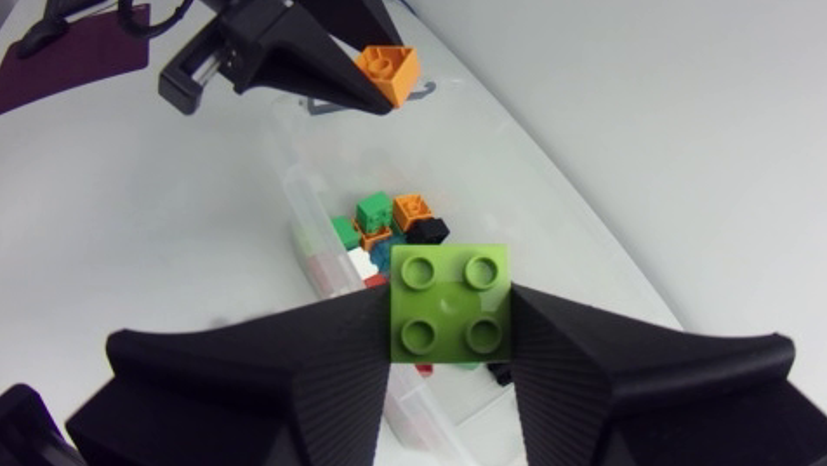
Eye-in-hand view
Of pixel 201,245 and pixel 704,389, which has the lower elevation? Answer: Pixel 201,245
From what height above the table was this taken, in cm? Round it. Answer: 36 cm
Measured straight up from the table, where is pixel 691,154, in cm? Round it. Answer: 18 cm
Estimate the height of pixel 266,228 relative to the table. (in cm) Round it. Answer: 0 cm
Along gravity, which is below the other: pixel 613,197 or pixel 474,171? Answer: Pixel 613,197
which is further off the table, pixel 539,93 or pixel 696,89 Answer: Pixel 696,89
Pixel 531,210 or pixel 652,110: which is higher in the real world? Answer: Pixel 652,110
